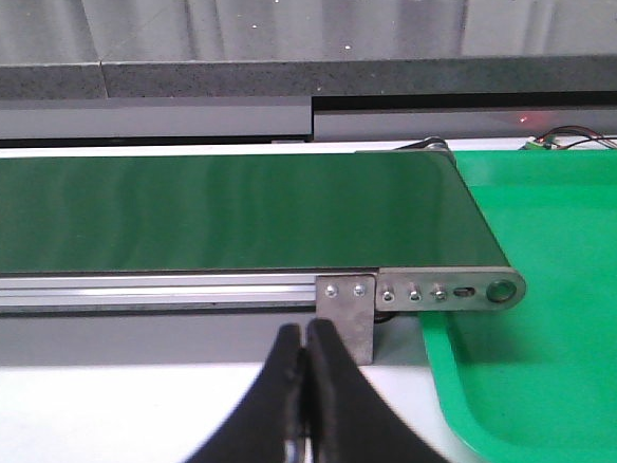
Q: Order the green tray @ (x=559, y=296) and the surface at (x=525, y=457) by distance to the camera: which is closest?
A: The surface at (x=525, y=457).
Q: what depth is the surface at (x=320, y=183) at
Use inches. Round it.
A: Roughly 15 in.
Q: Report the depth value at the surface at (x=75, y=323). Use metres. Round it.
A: Roughly 0.36 m.
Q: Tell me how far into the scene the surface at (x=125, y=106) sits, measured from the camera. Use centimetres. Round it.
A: Roughly 57 cm.
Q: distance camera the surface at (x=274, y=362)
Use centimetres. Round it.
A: Roughly 9 cm.
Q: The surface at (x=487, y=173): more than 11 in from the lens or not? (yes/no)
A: Yes.
